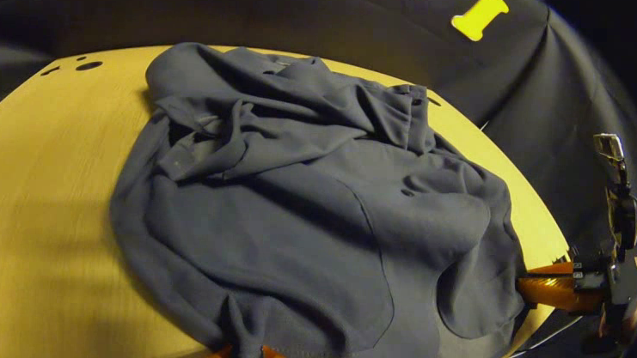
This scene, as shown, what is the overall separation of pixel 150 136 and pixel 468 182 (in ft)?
1.064

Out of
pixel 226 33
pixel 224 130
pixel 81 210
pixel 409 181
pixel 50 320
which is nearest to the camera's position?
pixel 50 320

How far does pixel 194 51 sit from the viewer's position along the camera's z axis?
27.4cm

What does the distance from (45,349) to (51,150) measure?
8.64 inches

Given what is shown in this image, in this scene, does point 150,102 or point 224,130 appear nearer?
point 224,130

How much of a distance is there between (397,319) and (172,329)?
0.479ft

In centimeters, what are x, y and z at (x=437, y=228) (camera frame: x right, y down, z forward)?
(9.2, 3.7, 19.3)

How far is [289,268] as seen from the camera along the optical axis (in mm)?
161

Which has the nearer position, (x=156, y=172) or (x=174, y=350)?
(x=174, y=350)

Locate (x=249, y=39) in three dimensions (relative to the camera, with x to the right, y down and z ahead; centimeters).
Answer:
(-13.0, -38.1, 55.8)

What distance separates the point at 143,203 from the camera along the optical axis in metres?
0.164

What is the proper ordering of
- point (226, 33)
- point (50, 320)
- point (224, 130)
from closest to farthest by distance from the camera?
point (50, 320) < point (224, 130) < point (226, 33)

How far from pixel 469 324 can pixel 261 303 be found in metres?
0.189

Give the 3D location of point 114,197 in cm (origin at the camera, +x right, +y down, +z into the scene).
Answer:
(-14.4, 0.8, 15.8)

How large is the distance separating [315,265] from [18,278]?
0.207 m

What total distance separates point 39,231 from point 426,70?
928 mm

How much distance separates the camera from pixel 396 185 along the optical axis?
0.264 metres

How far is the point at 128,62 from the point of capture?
1.281 ft

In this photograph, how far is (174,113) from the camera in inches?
9.01

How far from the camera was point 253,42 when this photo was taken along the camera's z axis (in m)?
0.570

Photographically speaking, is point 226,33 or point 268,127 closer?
point 268,127

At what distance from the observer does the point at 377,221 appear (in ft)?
0.627

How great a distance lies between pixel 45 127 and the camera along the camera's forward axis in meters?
0.201
